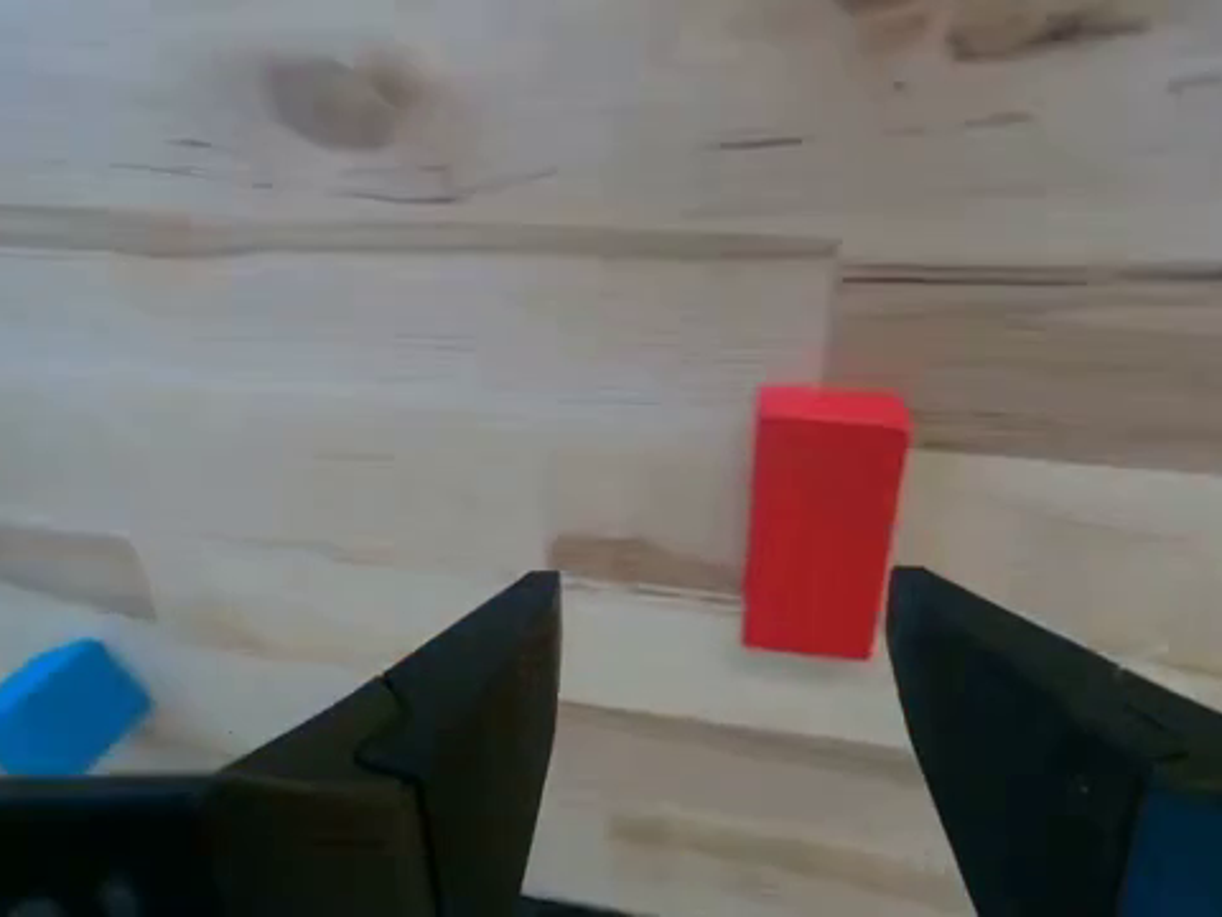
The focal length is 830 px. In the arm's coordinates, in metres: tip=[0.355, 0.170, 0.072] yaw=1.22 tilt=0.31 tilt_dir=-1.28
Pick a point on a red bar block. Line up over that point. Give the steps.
Red bar block: pixel (833, 434)
Where the gripper would land: (787, 396)
Gap right in the picture: about 0.009 m
Gap up in the picture: about -0.005 m
Picture right, in the arm's axes = (cos(yaw), sin(yaw)) = (cos(1.22), sin(1.22)) = (0.344, 0.939)
Picture up, in the arm's axes = (-sin(yaw), cos(yaw)) = (-0.939, 0.344)
Move = gap right * picture right + gap up * picture up = 0.009 * (0.344, 0.939) + (-0.005) * (-0.939, 0.344) = (0.008, 0.007) m
Goal = tip + move = (0.355, 0.170) + (0.008, 0.007) = (0.363, 0.177) m
Length of the move = sqrt(0.008^2 + 0.007^2) = 0.011 m
Lined up to begin with (within 0.02 m)? 0.011 < 0.02, so yes
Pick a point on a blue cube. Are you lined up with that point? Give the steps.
Blue cube: pixel (70, 701)
Where the gripper would land: (787, 396)
Gap right in the picture: about -0.205 m
Gap up in the picture: about -0.118 m
Picture right, in the arm's axes = (cos(yaw), sin(yaw)) = (cos(1.22), sin(1.22)) = (0.344, 0.939)
Picture up, in the arm's axes = (-sin(yaw), cos(yaw)) = (-0.939, 0.344)
Move = gap right * picture right + gap up * picture up = -0.205 * (0.344, 0.939) + (-0.118) * (-0.939, 0.344) = (0.040, -0.233) m
Goal = tip + move = (0.355, 0.170) + (0.040, -0.233) = (0.395, -0.063) m
Length of the move = sqrt(0.040^2 + (-0.233)^2) = 0.236 m
Lined up (within 0.02 m)? 0.236 >= 0.02, so no
